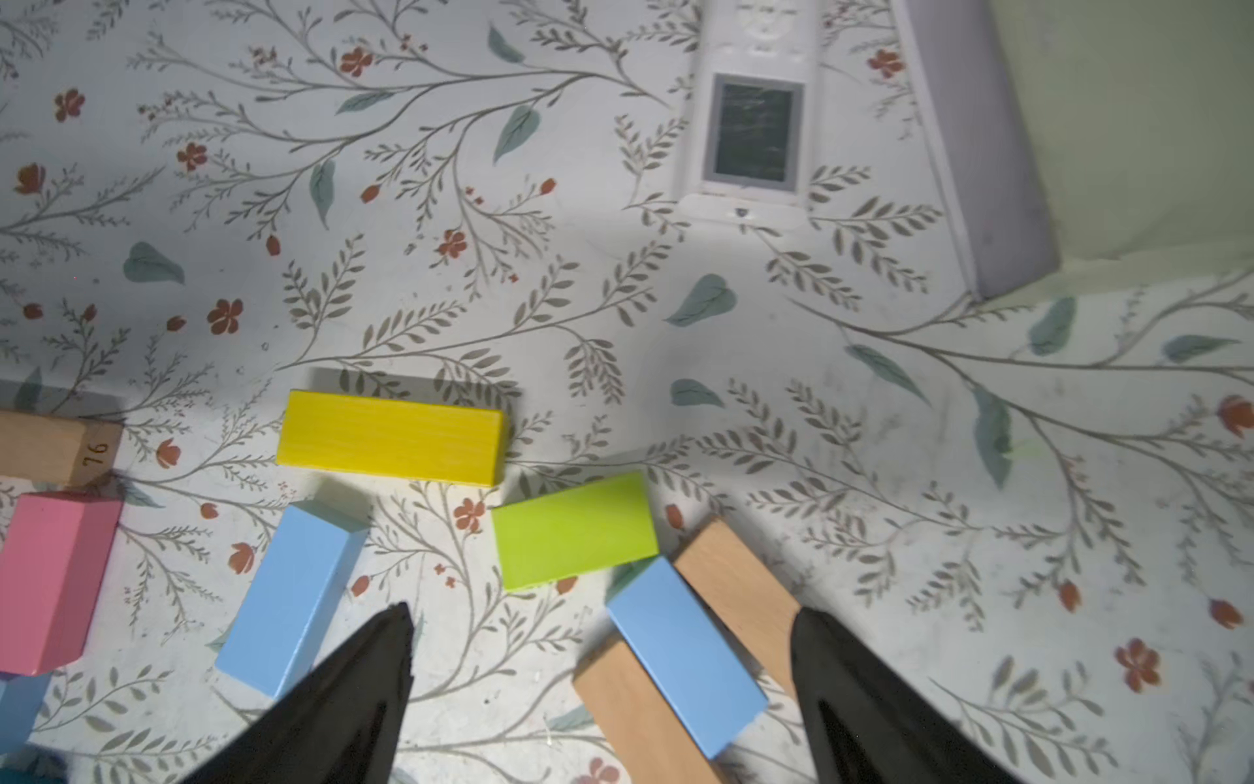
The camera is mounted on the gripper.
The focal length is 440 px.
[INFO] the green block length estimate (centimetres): 6.0
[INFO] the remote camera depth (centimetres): 19.0
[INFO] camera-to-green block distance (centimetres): 16.9
